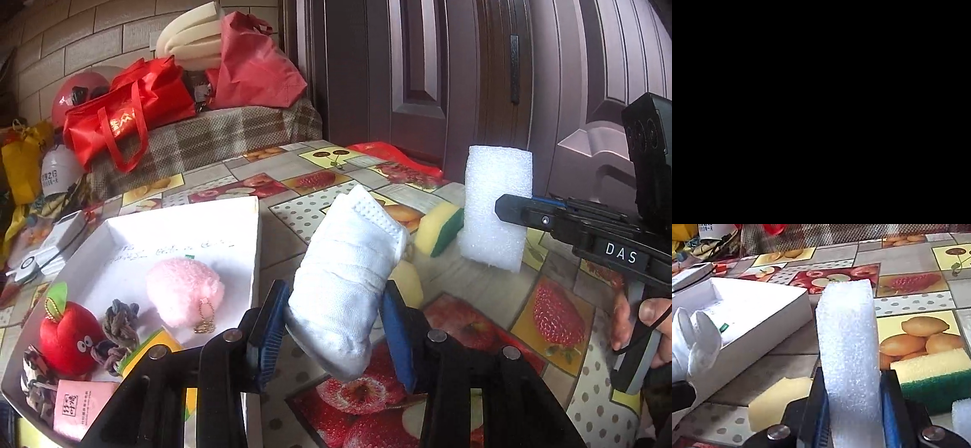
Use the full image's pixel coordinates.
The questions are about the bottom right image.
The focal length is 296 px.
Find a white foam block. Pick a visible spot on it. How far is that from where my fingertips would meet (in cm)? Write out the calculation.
Where the fingertips would meet: pixel (858, 381), depth ~ 12.9 cm
White foam block: pixel (847, 330), depth ~ 10.1 cm
Ahead = object depth - fingertip depth = 10.1 - 12.9 = -2.8 cm
Right of the fingertips ~ -0.4 cm
Down from the fingertips ~ -2.6 cm
Total distance = sqrt(ahead**2 + right**2 + down**2) = sqrt((-2.8)**2 + (-0.4)**2 + (-2.6)**2) = 3.8 cm
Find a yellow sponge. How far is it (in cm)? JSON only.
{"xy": [778, 397], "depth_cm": 20.2}
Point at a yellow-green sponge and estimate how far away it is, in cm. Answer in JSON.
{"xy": [935, 374], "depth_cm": 19.6}
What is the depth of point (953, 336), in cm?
30.3
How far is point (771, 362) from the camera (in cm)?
31.3
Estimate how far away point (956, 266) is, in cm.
48.1
